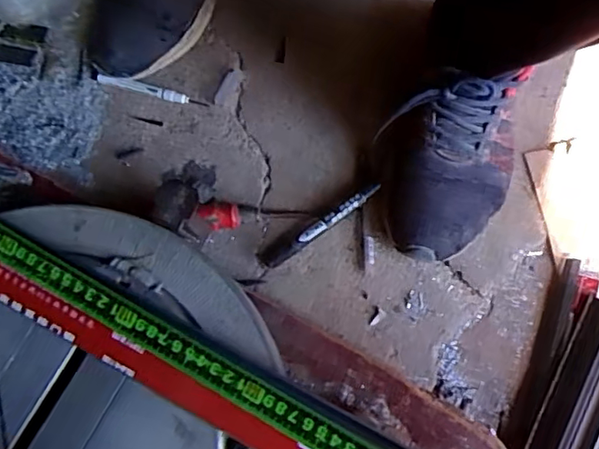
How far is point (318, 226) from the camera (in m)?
0.514
